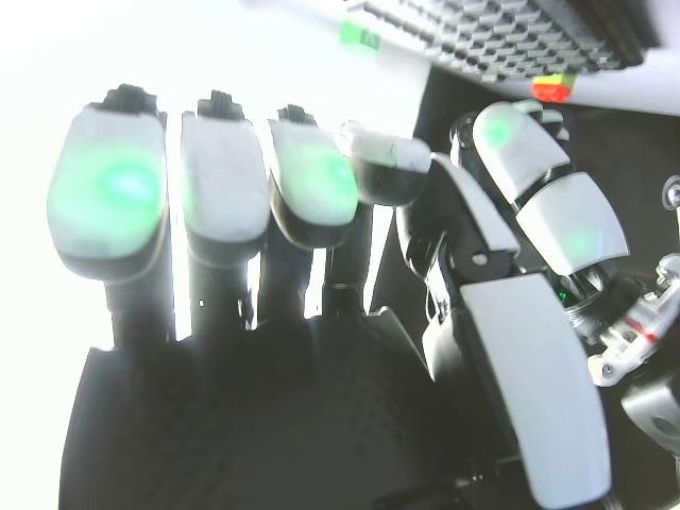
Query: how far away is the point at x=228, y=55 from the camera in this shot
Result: about 39.7 cm
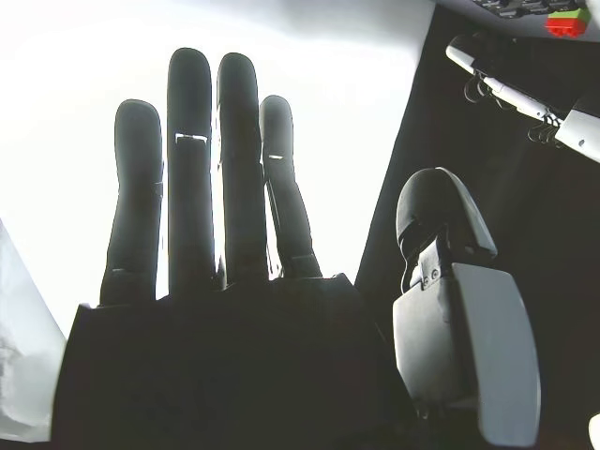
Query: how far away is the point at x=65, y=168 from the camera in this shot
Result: about 37.1 cm
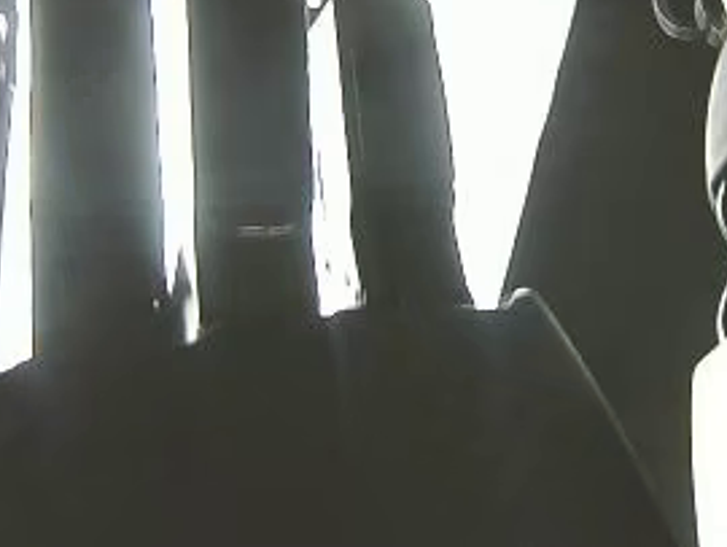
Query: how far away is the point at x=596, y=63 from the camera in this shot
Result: about 57.2 cm
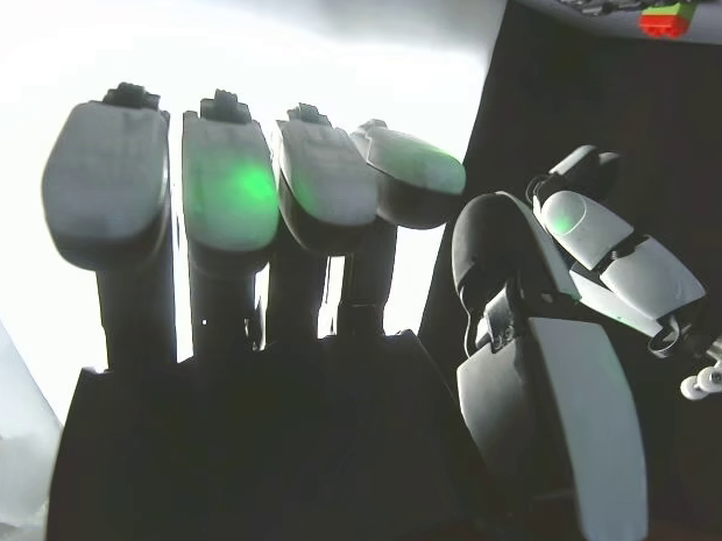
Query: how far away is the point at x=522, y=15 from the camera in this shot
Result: about 54.9 cm
